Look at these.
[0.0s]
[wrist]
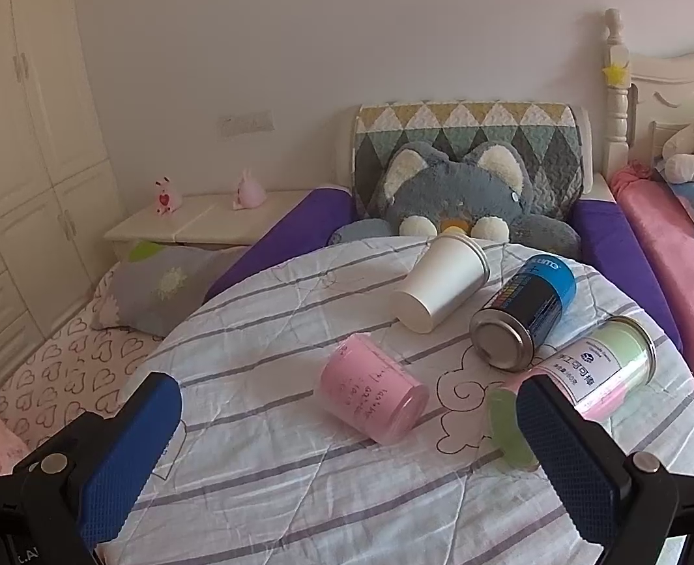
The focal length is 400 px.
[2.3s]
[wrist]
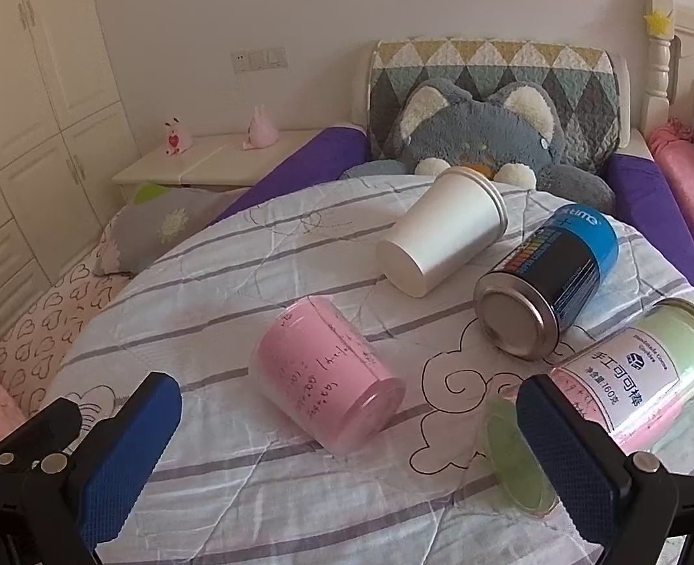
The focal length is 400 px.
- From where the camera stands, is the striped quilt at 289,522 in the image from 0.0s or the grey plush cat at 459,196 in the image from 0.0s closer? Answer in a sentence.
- Of the striped quilt at 289,522 in the image from 0.0s and the grey plush cat at 459,196 in the image from 0.0s, the one in front from the camera's view is the striped quilt.
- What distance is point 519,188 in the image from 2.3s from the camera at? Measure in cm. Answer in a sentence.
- By my estimate, point 519,188 in the image from 2.3s is 39.3 cm from the camera.
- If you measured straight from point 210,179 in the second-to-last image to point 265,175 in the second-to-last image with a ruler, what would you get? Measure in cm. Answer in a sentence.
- The distance of point 210,179 in the second-to-last image from point 265,175 in the second-to-last image is about 29.2 cm.
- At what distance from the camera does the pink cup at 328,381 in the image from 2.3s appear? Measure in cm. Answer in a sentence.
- Relative to the camera, the pink cup at 328,381 in the image from 2.3s sits at a depth of 19.2 cm.
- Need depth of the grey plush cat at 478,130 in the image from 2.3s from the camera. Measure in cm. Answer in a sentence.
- The z-distance from the camera to the grey plush cat at 478,130 in the image from 2.3s is 80.6 cm.
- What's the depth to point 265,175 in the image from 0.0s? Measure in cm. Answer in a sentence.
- Point 265,175 in the image from 0.0s lies at roughly 154.2 cm from the camera.
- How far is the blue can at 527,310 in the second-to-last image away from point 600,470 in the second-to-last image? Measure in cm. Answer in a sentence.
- Measured point to point, the blue can at 527,310 in the second-to-last image and point 600,470 in the second-to-last image are 26.5 cm apart.
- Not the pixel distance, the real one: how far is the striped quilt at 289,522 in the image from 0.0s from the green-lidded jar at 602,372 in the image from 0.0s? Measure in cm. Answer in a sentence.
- distance from the striped quilt at 289,522 in the image from 0.0s to the green-lidded jar at 602,372 in the image from 0.0s is roughly 23.7 cm
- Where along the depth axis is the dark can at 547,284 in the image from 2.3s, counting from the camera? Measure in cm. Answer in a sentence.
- The depth of the dark can at 547,284 in the image from 2.3s is 21.2 cm.
